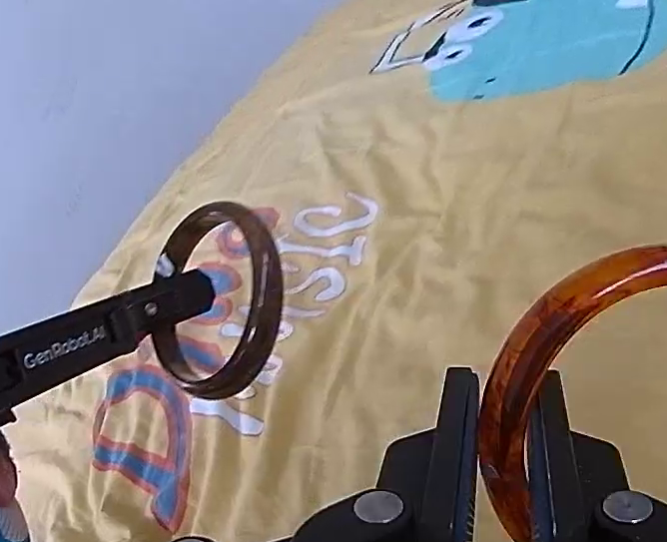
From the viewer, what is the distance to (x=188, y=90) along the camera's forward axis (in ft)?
6.547

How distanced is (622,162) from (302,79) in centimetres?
72.2

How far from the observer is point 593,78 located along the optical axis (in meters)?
0.541

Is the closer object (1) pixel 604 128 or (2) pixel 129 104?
(1) pixel 604 128

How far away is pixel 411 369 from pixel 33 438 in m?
0.538

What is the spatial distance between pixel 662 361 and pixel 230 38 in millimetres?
2094

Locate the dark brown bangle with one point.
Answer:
[260, 306]

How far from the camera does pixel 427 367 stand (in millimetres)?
418

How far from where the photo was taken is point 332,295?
1.774ft

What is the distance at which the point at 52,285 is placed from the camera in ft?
5.436

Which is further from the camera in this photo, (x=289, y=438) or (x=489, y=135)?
(x=489, y=135)

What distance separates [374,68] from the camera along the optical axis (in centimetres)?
88.5

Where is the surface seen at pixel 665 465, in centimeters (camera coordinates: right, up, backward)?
(16.0, -10.2, -26.5)

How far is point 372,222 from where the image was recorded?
23.23 inches

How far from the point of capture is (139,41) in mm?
1854

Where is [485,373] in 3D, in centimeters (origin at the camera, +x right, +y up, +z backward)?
(9.6, -6.7, -38.3)

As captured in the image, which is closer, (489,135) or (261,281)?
(261,281)

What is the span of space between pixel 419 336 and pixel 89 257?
153.2 cm
